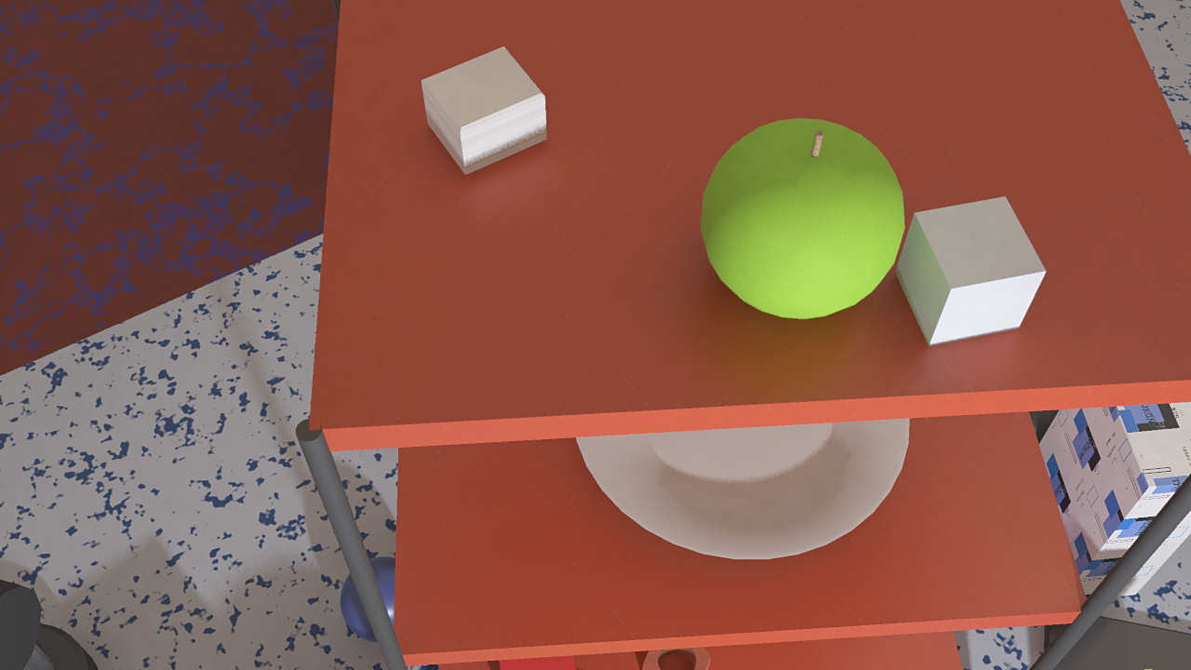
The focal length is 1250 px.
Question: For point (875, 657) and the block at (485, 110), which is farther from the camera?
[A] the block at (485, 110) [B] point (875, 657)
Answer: B

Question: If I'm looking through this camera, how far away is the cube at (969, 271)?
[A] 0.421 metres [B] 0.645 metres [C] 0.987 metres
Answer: A

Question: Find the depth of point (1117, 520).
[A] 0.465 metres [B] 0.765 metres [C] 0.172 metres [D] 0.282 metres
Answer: B

